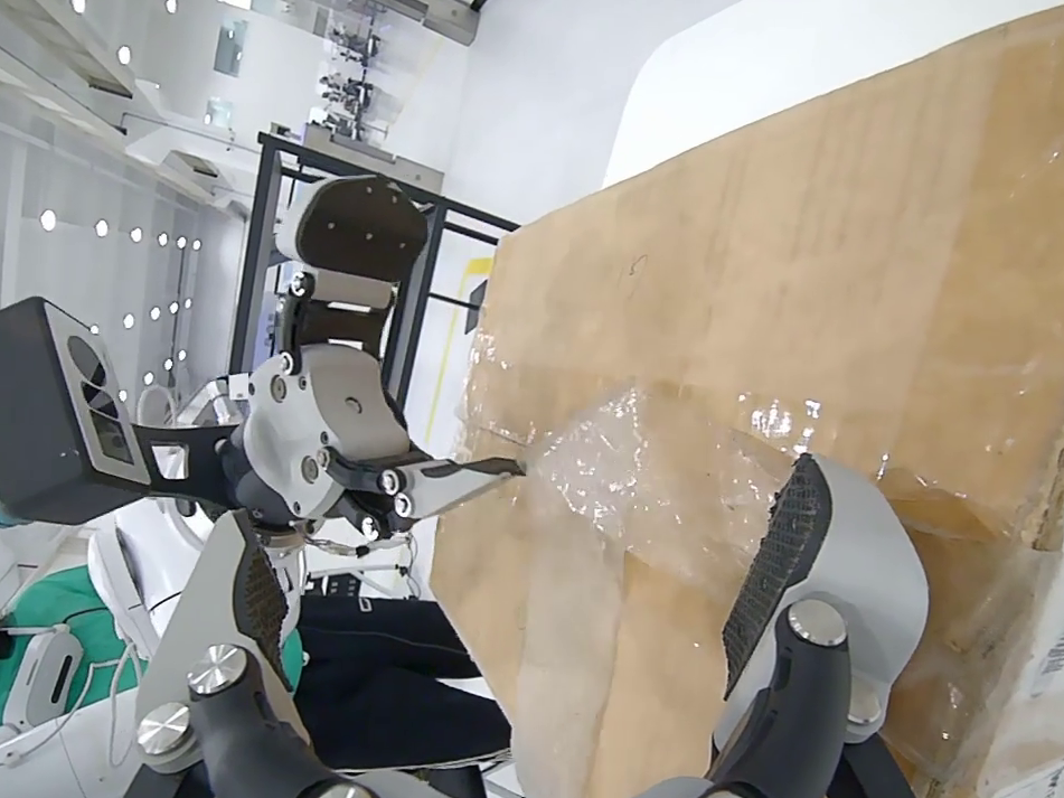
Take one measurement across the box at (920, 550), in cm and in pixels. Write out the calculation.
Physical size: about 17.9 cm
Opposite edges: (752, 125), (1018, 795)
Size in the image = sqrt((1018 - 752)^2 + (795 - 125)^2) = 721 px
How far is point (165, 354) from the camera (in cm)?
510.2
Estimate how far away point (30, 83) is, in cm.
330.3
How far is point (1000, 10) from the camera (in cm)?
22.6
